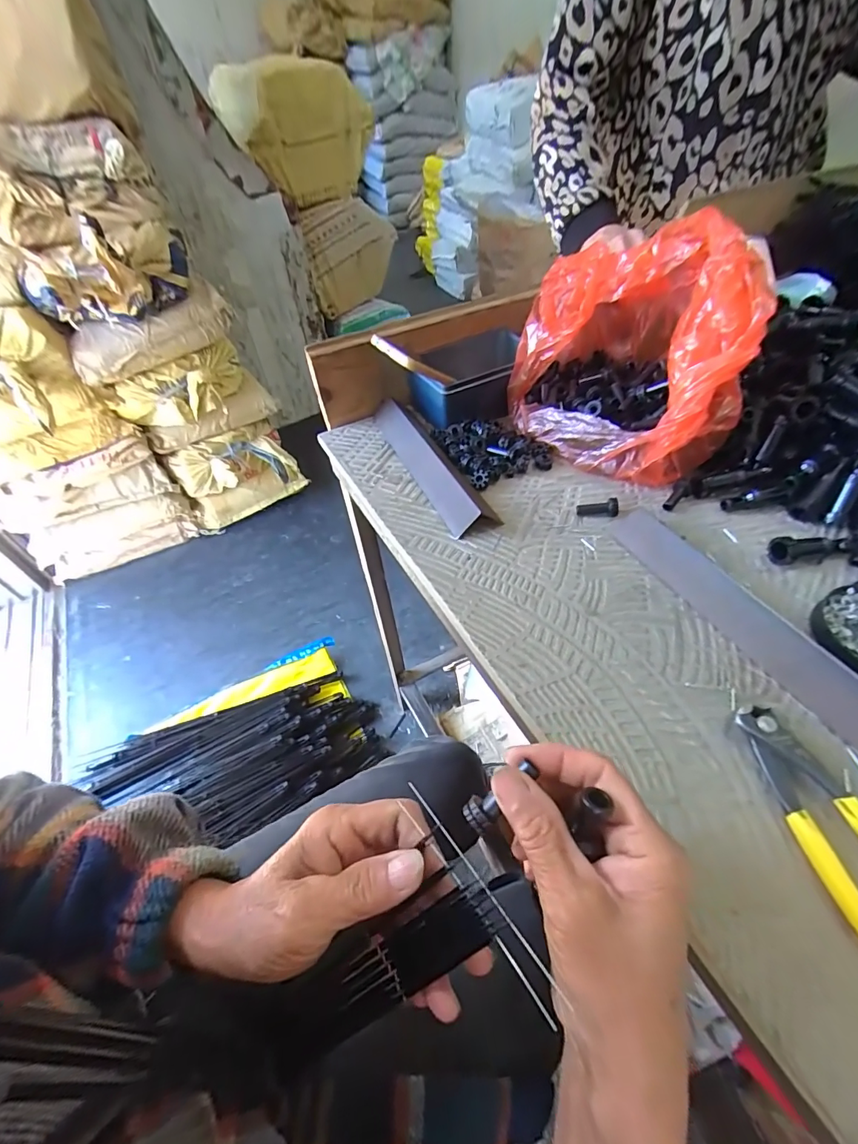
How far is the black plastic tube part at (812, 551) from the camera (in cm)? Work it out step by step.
Opposite edges: (766, 552), (847, 551)
Actual size ≈ 7.0 cm
Size in pixels = √((847 − 766)² + (552 − 551)²) = 81 px
Focal length ≈ 450 px
Depth = focal length × actual size ÷ size in pixels = 450 × 7.0 ÷ 81 = 38.9 cm
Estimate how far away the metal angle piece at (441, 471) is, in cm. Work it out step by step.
Opposite edges: (380, 408), (475, 525)
Actual size ≈ 16.3 cm
Size in pixels = √((475 − 380)² + (525 − 408)²) = 151 px
Depth = focal length × actual size ÷ size in pixels = 450 × 16.3 ÷ 151 = 48.6 cm
